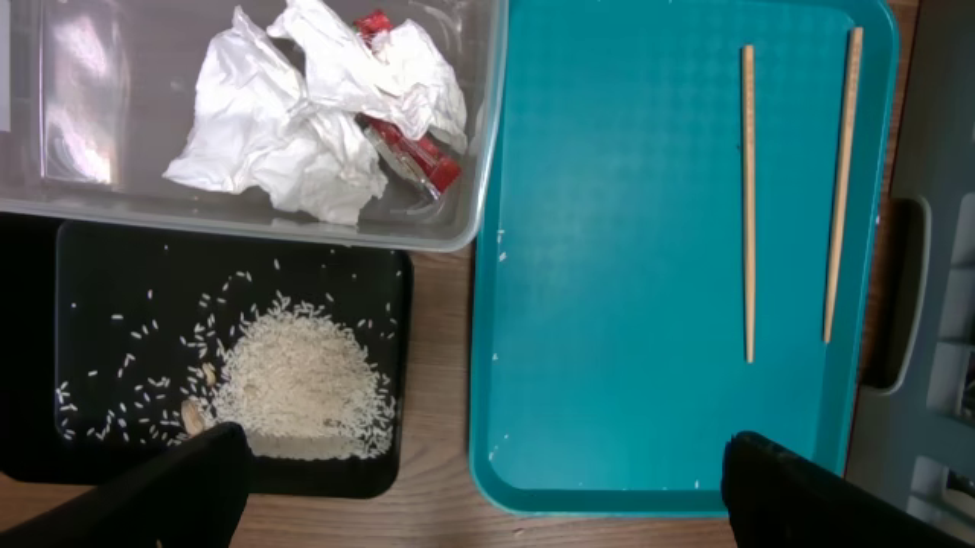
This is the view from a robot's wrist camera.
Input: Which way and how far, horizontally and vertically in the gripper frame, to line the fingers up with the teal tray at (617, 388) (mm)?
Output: Aligning the claw with the teal tray at (617, 388) in gripper coordinates takes 102 mm right and 182 mm down.
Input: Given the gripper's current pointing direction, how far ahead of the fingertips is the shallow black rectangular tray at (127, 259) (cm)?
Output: The forward distance from the fingertips along the gripper's axis to the shallow black rectangular tray at (127, 259) is 25.3 cm.
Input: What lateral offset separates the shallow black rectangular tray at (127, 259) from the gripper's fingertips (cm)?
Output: Seen from the wrist camera, the shallow black rectangular tray at (127, 259) is offset from the fingertips by 26.3 cm left.
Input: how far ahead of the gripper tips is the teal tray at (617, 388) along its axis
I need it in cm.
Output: Ignoring sideways offset, the teal tray at (617, 388) is ahead of the fingertips along the tool axis by 24.3 cm.
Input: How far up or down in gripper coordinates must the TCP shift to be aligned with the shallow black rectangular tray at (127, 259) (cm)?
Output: The gripper's vertical error to the shallow black rectangular tray at (127, 259), expressed in its own frame, is 7.4 cm down.
